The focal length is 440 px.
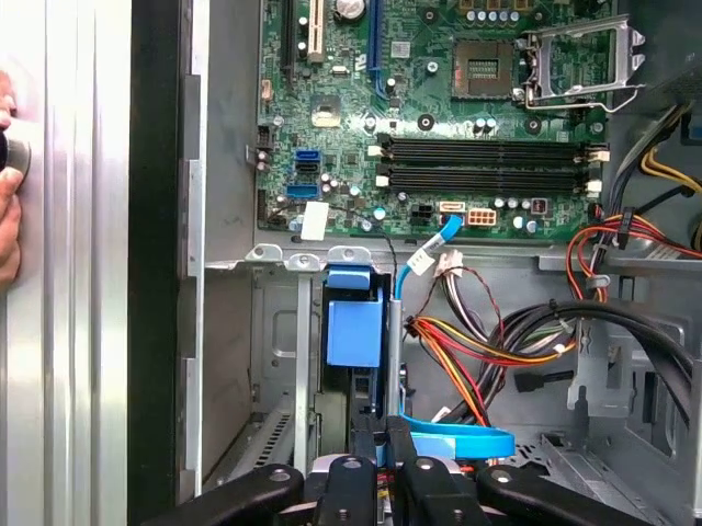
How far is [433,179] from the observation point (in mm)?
307

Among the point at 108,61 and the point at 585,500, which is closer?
the point at 585,500

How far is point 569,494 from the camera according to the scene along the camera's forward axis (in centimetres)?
10.1

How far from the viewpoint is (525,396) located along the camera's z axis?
1.082 ft

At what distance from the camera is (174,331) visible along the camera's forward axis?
0.538 ft

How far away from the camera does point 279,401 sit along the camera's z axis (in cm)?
33.7

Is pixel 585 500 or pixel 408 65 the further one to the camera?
pixel 408 65

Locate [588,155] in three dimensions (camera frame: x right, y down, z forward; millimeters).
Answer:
(160, -77, 291)

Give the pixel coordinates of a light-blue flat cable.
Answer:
[456, 441]

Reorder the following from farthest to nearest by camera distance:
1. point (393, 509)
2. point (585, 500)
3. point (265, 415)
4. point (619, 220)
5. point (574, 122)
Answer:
point (265, 415) > point (574, 122) > point (619, 220) > point (393, 509) > point (585, 500)

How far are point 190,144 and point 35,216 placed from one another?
0.264 meters

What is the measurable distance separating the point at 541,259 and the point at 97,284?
1.130 ft

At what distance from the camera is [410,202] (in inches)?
12.26

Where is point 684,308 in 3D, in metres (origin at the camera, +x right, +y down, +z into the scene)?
(0.173, 0.021, 0.222)

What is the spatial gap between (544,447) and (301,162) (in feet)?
0.885

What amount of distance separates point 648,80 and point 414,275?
19.5 cm

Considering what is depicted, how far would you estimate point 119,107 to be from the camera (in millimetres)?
339

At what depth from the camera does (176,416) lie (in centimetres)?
16.6
